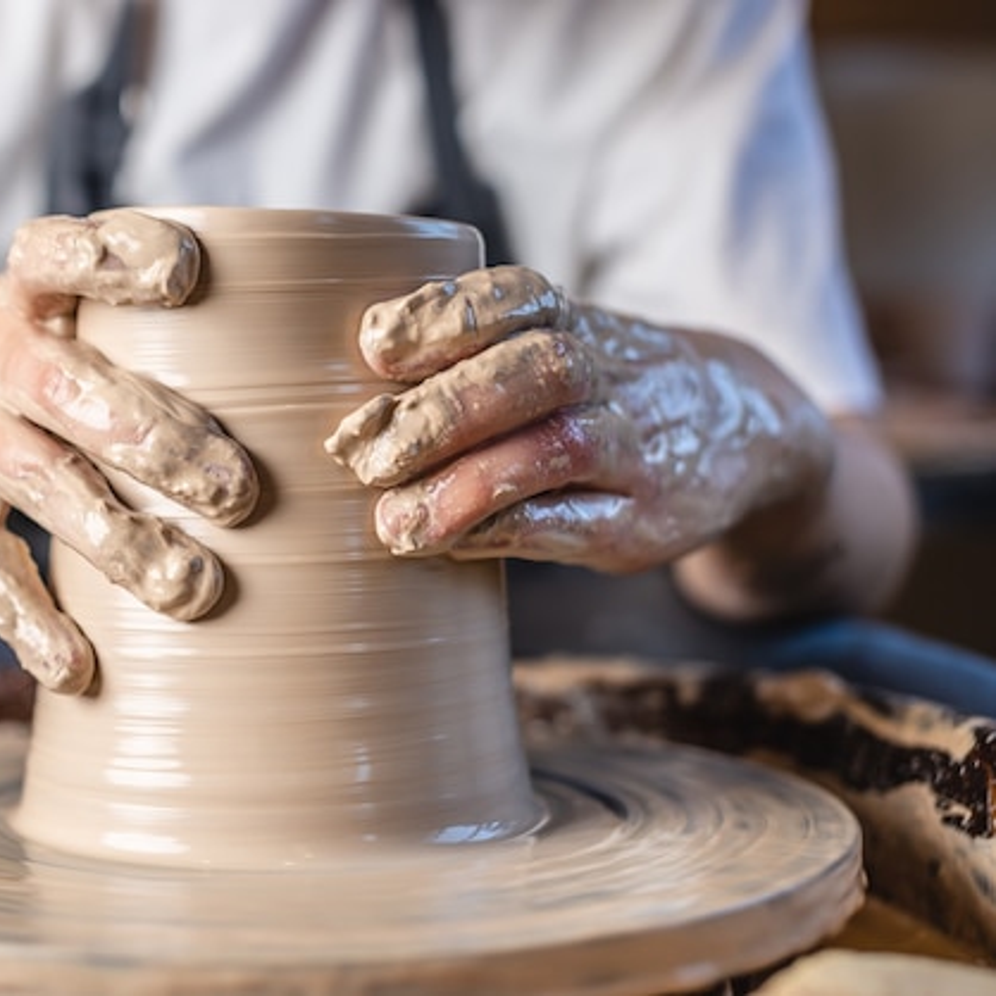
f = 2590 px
Operator: Could you estimate how far the clay vase is from the camera (mm)? No need to be exact.
Robot: 809
Operator: Could you estimate how far the spot at 792,704 is from the camera (mm)? No need to be exact.
Robot: 1029
Operator: Could you estimate how far the spot at 82,387 is from the camera (mm)? No need to be exact.
Robot: 808
Operator: Could you estimate how far the spot at 263,260 is from the camera (mm)? No need to be exact.
Robot: 805
